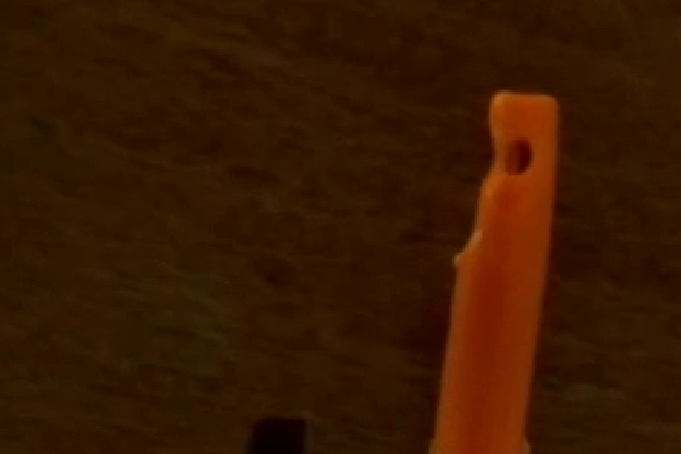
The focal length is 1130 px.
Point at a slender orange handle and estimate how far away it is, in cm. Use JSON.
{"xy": [500, 261], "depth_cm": 21.6}
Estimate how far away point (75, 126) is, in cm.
21.4
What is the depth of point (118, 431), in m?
0.230
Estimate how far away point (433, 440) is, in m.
0.231
